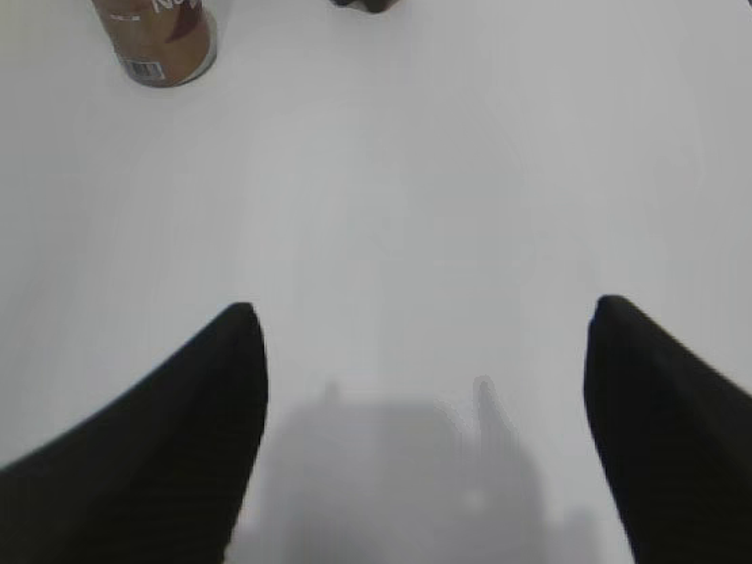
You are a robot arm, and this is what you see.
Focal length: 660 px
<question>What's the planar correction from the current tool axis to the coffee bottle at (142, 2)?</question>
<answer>14.3 cm left / 3.0 cm up.</answer>
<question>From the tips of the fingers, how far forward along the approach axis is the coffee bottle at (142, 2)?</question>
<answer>26.6 cm.</answer>
